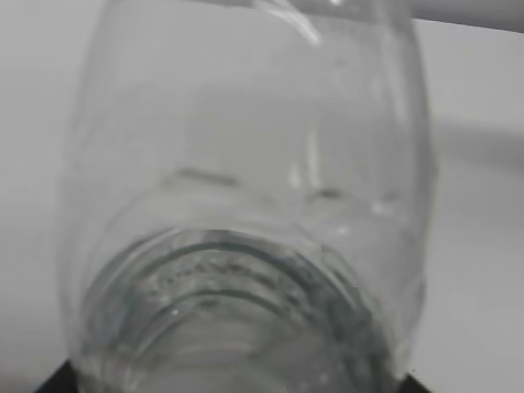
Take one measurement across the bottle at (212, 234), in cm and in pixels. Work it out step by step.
True size ≈ 17.8 cm
Edge pixels: (61, 234), (425, 234)
Size in pixels = 425 - 61 = 364 px
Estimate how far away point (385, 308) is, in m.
0.227
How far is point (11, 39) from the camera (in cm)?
39.8
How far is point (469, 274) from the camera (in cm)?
24.6
